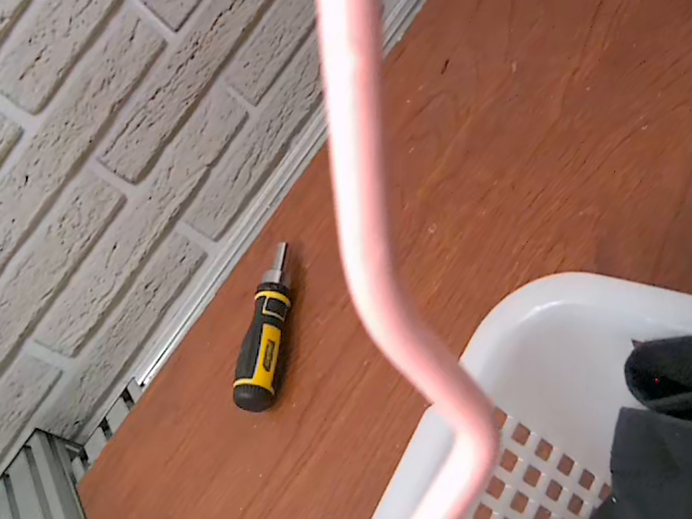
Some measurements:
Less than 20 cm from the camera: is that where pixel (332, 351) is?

No

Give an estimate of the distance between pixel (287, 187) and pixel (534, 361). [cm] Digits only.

40.1

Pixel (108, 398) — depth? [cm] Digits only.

68.3

